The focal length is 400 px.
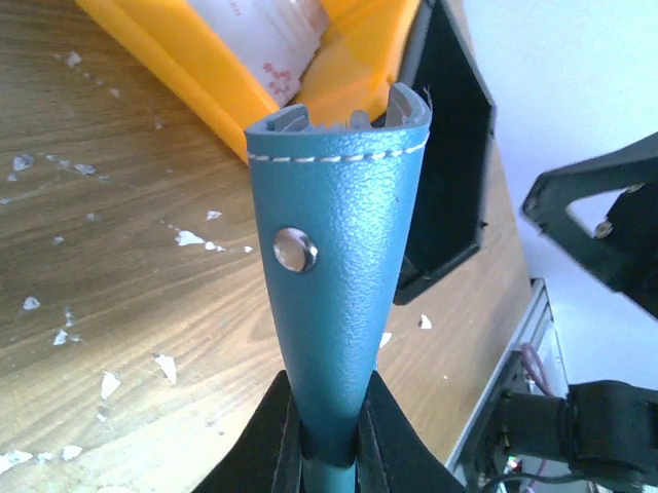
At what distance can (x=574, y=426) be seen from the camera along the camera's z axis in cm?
37.1

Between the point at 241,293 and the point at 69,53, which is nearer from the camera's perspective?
the point at 69,53

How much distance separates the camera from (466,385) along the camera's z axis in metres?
0.402

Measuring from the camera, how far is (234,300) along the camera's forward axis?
0.679ft

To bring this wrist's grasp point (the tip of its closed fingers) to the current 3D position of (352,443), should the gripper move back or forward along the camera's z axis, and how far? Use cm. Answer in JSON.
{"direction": "back", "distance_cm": 1.8}

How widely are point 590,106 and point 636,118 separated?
2.20 inches

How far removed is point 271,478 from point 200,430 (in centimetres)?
15.0

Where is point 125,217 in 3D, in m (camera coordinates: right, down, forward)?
(-0.086, -0.014, 0.170)

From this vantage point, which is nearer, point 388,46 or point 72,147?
point 72,147

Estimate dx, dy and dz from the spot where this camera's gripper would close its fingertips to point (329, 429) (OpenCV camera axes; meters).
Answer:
(0.000, -0.002, -0.022)

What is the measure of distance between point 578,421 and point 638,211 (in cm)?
30.3

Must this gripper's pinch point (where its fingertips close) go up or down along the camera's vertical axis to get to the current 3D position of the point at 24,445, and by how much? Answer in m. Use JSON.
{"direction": "down", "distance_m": 0.032}

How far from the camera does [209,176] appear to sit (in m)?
0.204

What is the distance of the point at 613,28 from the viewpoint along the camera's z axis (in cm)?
50.1

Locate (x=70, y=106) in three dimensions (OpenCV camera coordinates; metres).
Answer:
(-0.102, -0.058, 0.159)

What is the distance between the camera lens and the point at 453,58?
11.61 inches

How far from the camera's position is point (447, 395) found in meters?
0.371

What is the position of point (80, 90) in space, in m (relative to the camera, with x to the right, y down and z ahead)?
(-0.101, -0.065, 0.163)

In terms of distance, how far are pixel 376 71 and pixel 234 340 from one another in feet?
0.500

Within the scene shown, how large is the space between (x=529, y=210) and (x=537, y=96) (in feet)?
1.779

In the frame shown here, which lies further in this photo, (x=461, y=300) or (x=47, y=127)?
(x=461, y=300)

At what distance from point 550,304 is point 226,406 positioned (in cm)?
64.0

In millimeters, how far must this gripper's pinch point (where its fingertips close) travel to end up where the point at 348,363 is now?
33

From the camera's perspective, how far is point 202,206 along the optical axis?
19.9 cm

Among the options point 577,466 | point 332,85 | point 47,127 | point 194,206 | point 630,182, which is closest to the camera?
point 630,182

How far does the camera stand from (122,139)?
173mm

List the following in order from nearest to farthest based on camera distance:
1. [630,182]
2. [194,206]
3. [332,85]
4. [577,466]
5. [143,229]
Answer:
1. [630,182]
2. [143,229]
3. [194,206]
4. [332,85]
5. [577,466]
